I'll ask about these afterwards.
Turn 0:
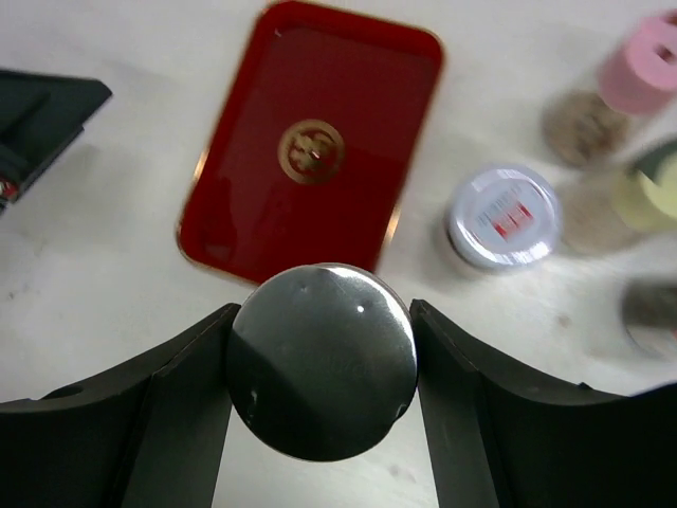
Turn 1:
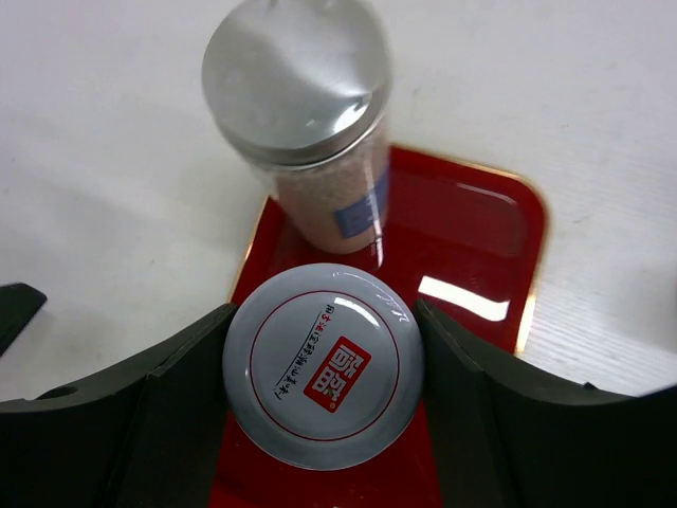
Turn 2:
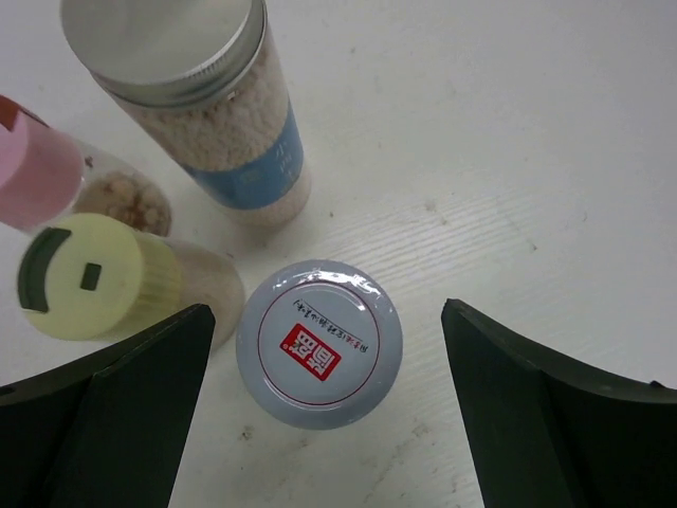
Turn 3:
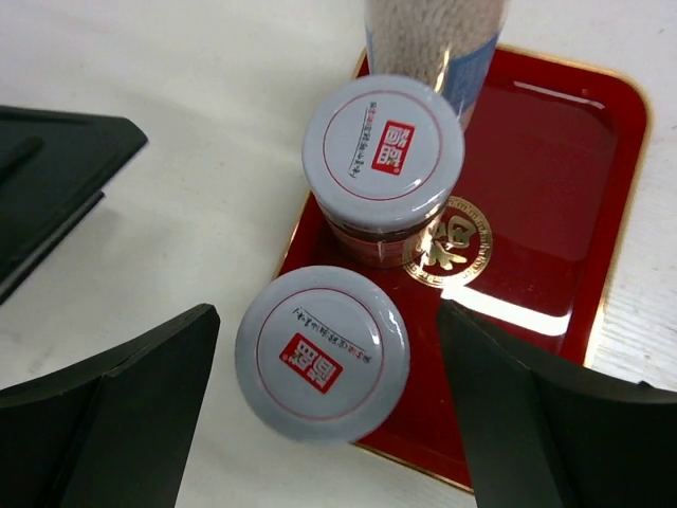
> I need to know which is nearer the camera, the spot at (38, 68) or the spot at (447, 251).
the spot at (447, 251)
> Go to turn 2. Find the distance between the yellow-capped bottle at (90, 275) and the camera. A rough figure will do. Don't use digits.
fifteen centimetres
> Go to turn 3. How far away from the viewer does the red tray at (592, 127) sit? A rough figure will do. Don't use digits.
twenty-five centimetres
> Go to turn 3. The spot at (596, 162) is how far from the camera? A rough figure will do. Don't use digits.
twenty-four centimetres
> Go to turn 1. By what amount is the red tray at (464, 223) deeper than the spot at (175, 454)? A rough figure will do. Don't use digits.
eighteen centimetres
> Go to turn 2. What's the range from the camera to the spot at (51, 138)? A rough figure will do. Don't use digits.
seventeen centimetres
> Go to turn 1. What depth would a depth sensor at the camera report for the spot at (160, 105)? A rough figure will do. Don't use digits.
thirty-one centimetres
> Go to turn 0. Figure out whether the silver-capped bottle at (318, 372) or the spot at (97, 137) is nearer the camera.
the silver-capped bottle at (318, 372)
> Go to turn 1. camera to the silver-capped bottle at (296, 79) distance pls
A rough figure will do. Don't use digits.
twelve centimetres
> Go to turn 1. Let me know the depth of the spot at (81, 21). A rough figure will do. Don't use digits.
thirty-three centimetres
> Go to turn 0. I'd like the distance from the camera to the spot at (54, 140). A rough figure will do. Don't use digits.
twenty-four centimetres
